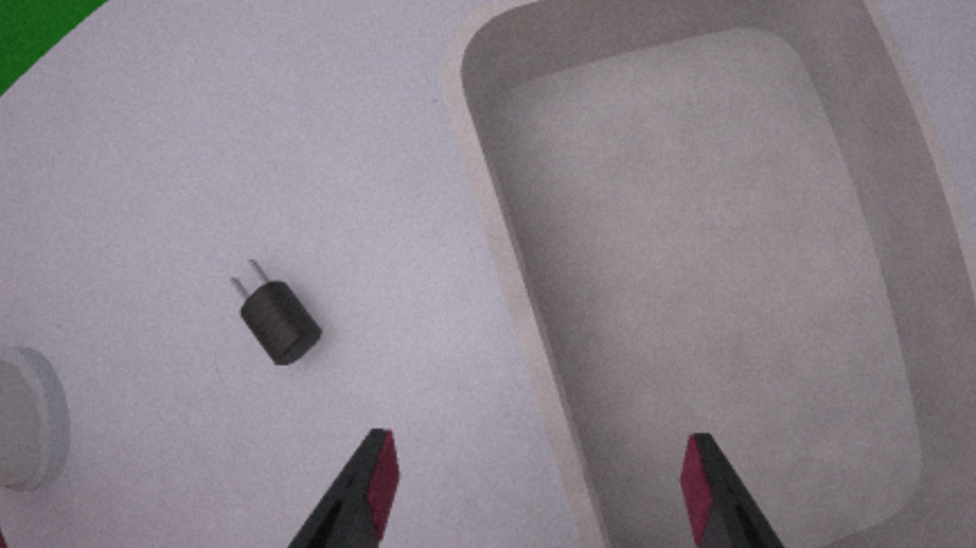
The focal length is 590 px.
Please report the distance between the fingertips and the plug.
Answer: roughly 15.6 centimeters
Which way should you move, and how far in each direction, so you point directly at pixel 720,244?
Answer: Translate 7.7 centimeters to the right and 0.6 centimeters up.
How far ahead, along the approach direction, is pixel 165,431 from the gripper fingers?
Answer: It's 10.1 centimeters.
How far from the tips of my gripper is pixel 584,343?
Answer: Roughly 12.1 centimeters.
